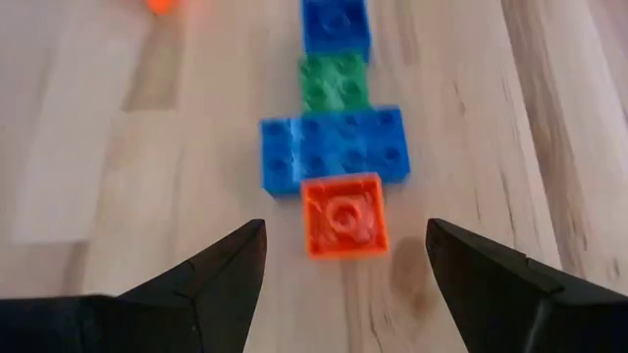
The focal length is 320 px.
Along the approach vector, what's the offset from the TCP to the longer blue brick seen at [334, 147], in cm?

About 3.9 centimetres.

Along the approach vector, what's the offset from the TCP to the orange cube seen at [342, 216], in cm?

About 2.3 centimetres.

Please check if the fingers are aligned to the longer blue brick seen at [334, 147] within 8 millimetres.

Nope.

